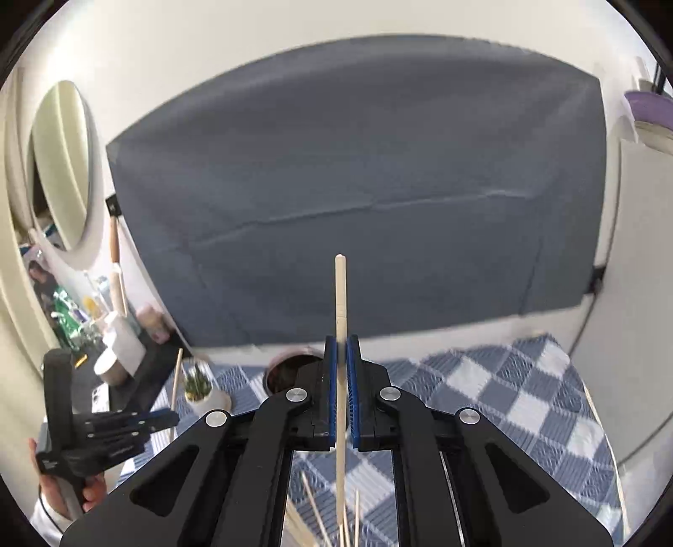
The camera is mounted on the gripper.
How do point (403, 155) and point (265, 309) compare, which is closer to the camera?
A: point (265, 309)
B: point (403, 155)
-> B
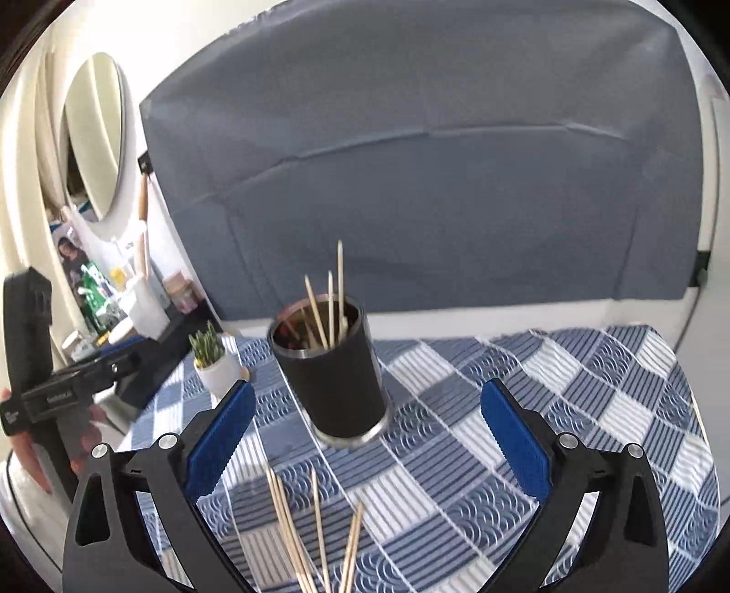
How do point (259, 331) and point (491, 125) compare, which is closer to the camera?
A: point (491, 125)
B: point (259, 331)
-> A
